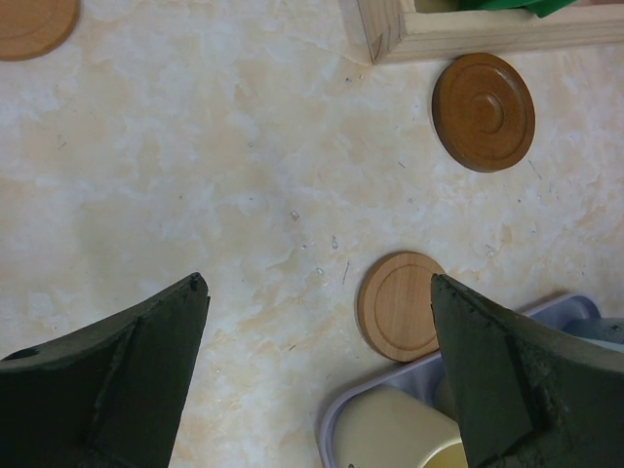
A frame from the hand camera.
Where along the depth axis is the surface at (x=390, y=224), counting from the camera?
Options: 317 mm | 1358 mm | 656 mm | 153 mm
317 mm
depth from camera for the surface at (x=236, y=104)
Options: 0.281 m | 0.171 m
0.281 m
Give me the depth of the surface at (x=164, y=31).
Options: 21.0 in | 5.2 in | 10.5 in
10.5 in
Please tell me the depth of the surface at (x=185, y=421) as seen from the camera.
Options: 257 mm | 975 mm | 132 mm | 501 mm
257 mm
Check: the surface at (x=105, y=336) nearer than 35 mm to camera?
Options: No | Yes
No
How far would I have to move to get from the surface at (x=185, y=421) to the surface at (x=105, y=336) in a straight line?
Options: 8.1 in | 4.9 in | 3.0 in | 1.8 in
8.1 in
